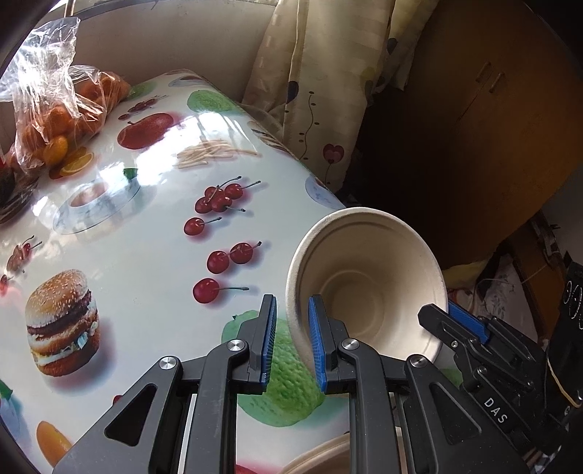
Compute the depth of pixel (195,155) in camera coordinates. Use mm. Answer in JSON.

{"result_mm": 217}

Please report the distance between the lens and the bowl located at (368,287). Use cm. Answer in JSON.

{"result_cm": 17.7}

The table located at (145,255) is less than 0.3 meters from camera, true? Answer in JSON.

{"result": true}

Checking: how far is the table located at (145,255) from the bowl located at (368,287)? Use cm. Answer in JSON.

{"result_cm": 18.5}

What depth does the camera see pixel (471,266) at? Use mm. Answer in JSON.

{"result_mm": 637}

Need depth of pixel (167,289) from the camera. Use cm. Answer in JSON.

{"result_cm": 14.5}

